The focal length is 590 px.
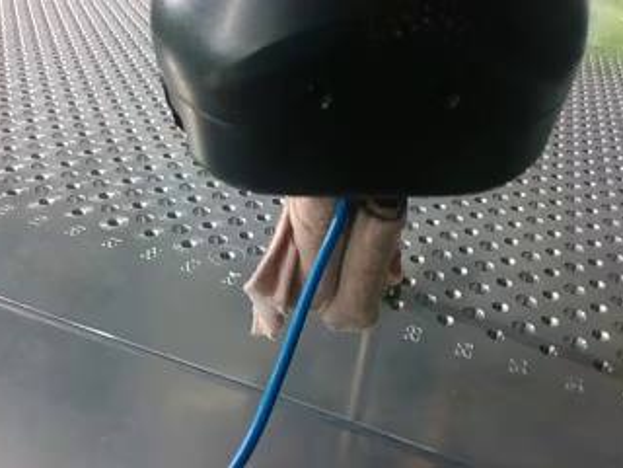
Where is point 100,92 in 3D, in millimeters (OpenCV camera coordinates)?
(-155, -103, 436)

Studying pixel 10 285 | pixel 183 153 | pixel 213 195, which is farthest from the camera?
pixel 183 153

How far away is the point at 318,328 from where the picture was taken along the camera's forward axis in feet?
0.749

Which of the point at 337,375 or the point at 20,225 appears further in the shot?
the point at 20,225

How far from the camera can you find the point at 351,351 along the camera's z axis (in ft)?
0.716

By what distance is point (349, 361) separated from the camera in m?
0.213

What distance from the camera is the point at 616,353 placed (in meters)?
0.233

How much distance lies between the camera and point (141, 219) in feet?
0.951

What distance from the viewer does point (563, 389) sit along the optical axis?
213 mm

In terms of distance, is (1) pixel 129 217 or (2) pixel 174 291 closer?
(2) pixel 174 291

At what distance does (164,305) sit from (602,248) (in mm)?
219

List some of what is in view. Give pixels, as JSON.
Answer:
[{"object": "blue cable", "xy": [302, 301]}]

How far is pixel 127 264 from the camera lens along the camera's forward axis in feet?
0.831

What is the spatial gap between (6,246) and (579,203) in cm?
30.3

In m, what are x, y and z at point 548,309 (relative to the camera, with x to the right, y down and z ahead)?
(0.101, 0.032, 0.254)

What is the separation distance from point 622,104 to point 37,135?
0.479 metres

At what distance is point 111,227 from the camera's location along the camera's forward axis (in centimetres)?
27.7

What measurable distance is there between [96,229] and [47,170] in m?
0.071
